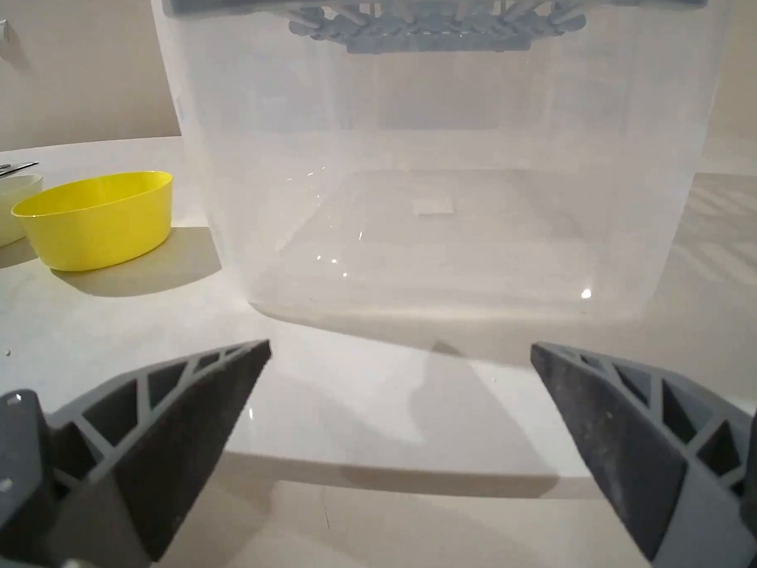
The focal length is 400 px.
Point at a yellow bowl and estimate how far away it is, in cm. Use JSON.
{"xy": [98, 222], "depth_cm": 24.0}
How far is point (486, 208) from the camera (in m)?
0.18
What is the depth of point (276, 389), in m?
0.16
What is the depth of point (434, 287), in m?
0.20
